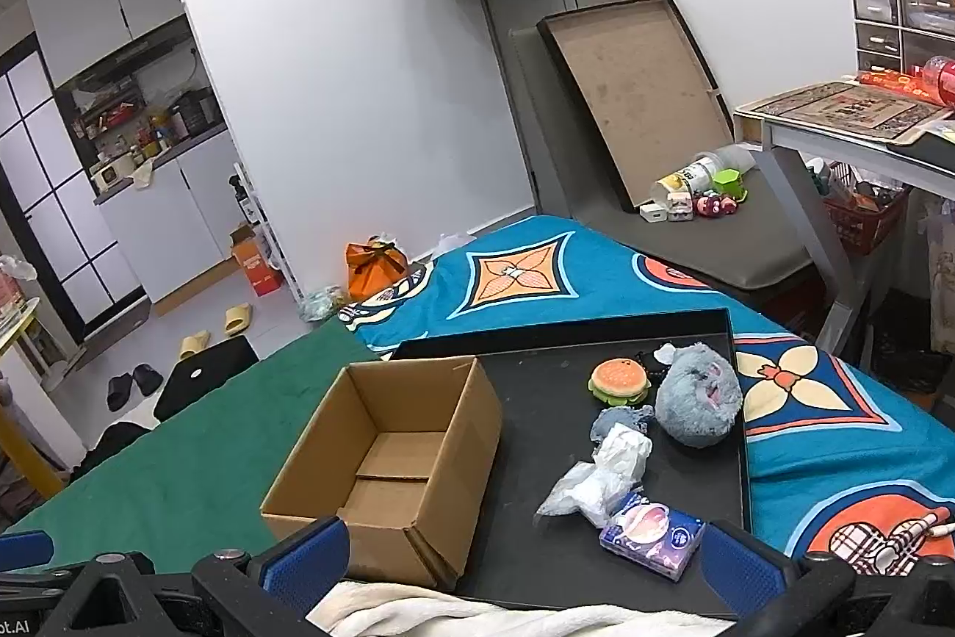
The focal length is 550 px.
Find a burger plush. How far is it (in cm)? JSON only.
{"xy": [618, 380], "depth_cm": 54.2}
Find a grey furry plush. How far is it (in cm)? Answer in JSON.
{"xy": [698, 394], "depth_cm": 46.4}
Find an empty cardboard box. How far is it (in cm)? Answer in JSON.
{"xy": [390, 462], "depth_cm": 56.8}
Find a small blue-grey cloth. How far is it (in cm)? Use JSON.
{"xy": [613, 416], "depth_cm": 52.4}
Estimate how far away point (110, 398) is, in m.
1.822
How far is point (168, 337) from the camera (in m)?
2.237
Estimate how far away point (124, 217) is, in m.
2.141
